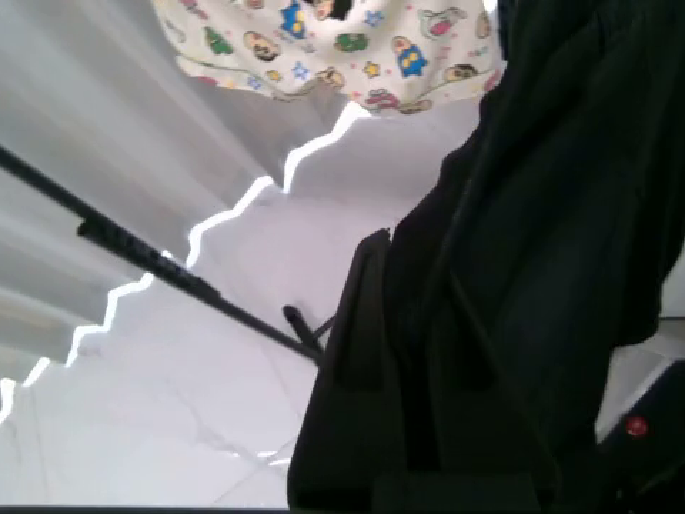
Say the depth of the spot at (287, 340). 103 cm.
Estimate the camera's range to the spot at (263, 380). 126 cm.
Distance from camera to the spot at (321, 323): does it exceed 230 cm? No.
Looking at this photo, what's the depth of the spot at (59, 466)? 138 cm.
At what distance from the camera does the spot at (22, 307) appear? 143 cm.
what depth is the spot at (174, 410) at 132 cm.
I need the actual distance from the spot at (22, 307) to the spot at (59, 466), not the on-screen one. 49 cm.
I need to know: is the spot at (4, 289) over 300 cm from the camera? No.
